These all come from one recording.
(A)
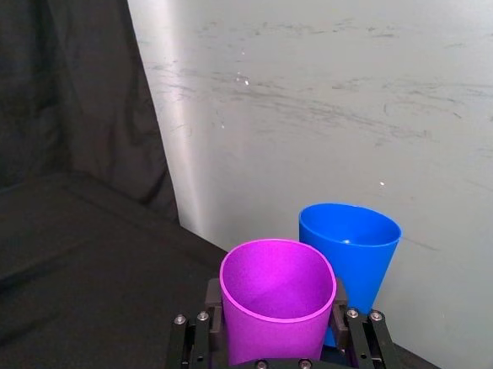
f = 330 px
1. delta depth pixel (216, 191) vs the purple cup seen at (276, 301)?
By about 748mm.
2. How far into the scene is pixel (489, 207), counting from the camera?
Estimated at 460mm.
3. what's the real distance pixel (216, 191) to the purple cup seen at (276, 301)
~756mm
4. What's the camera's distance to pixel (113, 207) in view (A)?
It's roughly 601mm from the lens.
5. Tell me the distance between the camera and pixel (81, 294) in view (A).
It's roughly 409mm from the lens.
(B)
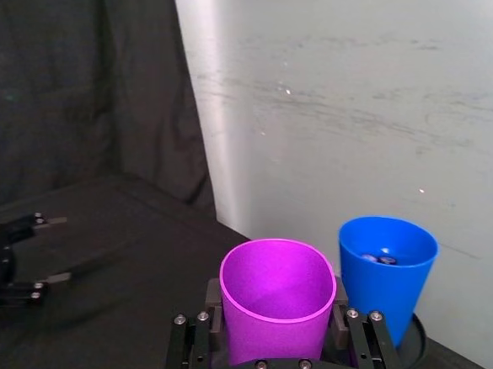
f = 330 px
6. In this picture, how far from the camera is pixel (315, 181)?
Close to 757mm.
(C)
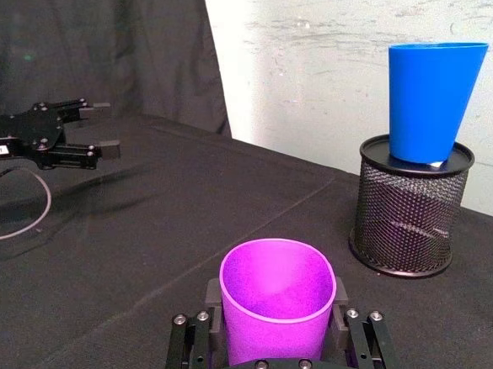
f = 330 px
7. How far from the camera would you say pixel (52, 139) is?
Maybe 325mm.
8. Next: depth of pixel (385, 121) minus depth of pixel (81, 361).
Roughly 455mm farther from the camera.
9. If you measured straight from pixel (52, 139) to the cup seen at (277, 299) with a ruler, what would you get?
Around 276mm, point to point.
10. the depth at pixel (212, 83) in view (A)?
Depth: 781mm.
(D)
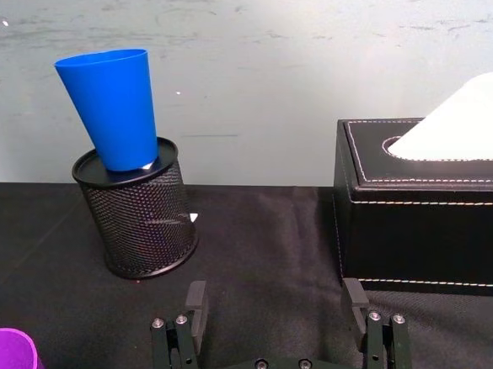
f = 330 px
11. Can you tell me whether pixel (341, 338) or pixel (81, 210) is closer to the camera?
Pixel (341, 338) is closer to the camera.
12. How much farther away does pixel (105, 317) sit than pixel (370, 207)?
Pixel (105, 317) is farther by 38mm.
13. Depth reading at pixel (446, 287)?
244mm, roughly.
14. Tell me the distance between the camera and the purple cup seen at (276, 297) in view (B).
It's about 175mm away.
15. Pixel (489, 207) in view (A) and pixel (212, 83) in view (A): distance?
They're about 598mm apart.
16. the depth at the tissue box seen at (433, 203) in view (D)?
Looks like 207mm.
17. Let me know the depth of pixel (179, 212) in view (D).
Maybe 283mm.
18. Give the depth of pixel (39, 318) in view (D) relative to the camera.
Roughly 259mm.
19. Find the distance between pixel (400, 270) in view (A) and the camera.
600mm, roughly.
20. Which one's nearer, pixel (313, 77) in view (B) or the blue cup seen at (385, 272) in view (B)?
The blue cup seen at (385, 272) in view (B) is nearer.
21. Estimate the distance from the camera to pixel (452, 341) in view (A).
The depth is 574mm.
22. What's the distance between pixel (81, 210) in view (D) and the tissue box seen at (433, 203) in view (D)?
Estimated: 359mm.
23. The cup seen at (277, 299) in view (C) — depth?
175mm from the camera.
